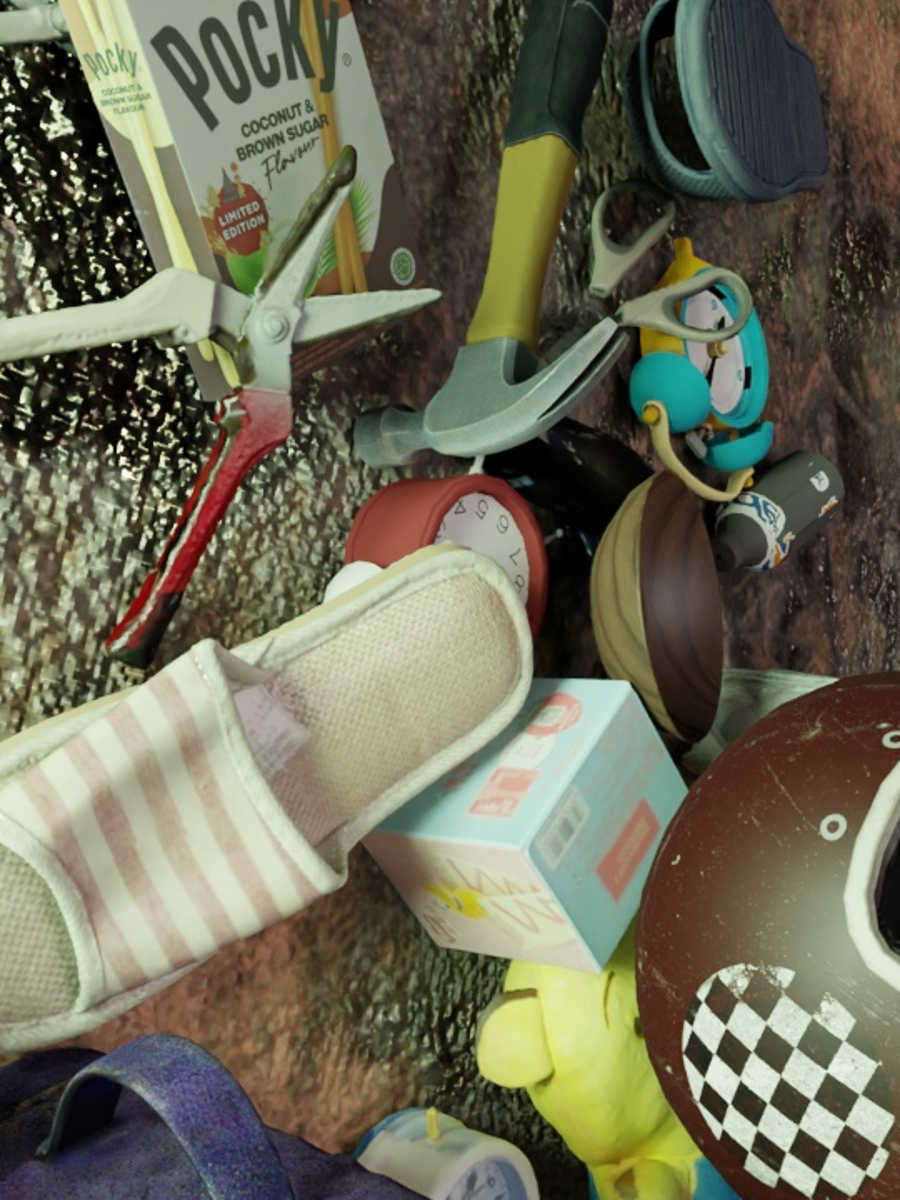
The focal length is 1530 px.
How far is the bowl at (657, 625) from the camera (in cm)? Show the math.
Edge pixels: (660, 469), (686, 748)
True span ~ 12.3 cm
Apparent span = sqrt((686 - 660)**2 + (748 - 469)**2) = 280 px
Depth = focal length * true span / apparent span = 1530 * 12.3 / 280 = 67.2 cm
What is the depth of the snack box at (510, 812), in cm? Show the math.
Edge pixels: (436, 944), (661, 740)
True span ~ 12.7 cm
Apparent span = sqrt((661 - 436)**2 + (944 - 740)**2) = 304 px
Depth = focal length * true span / apparent span = 1530 * 12.7 / 304 = 63.9 cm
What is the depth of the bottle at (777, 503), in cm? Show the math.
Edge pixels: (718, 566), (838, 471)
True span ~ 8.4 cm
Apparent span = sqrt((838 - 718)**2 + (566 - 471)**2) = 153 px
Depth = focal length * true span / apparent span = 1530 * 8.4 / 153 = 84.0 cm
